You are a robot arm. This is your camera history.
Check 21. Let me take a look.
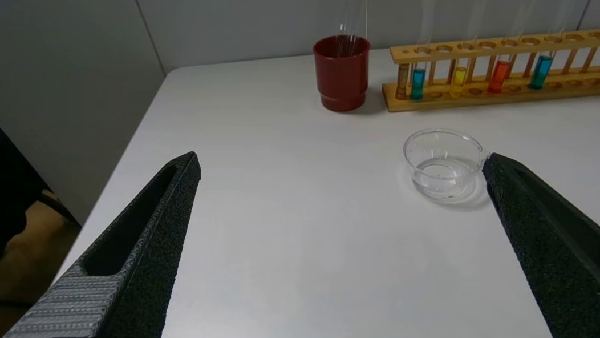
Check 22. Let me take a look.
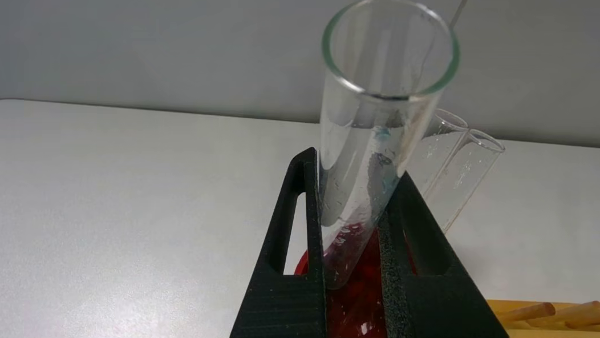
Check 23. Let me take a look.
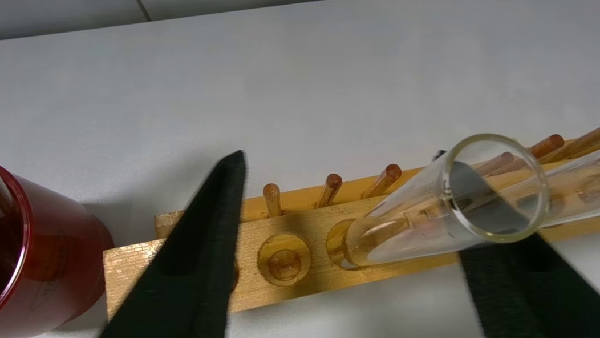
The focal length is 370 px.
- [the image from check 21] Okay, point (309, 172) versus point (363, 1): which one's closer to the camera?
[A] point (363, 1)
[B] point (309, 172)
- [B]
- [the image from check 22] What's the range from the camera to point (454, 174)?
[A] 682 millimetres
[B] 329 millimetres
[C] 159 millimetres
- [B]
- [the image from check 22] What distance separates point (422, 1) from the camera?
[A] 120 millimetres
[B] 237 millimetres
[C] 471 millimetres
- [B]
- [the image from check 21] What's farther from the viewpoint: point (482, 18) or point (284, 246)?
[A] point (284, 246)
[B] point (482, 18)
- [B]
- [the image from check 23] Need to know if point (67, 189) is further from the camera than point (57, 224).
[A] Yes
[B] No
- [A]
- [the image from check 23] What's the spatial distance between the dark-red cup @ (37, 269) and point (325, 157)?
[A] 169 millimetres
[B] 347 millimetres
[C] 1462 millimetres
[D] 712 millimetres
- [A]
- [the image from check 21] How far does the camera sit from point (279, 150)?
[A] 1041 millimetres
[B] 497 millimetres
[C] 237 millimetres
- [B]
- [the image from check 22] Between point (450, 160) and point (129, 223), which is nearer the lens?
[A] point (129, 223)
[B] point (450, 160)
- [A]
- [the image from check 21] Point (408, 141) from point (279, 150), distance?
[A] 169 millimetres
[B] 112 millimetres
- [A]
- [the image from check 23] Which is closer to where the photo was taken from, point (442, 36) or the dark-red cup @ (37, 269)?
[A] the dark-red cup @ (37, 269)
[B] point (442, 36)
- [A]
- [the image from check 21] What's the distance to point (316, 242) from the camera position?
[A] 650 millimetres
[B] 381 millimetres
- [B]
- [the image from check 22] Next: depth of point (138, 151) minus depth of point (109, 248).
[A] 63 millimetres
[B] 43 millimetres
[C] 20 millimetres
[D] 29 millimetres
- [B]
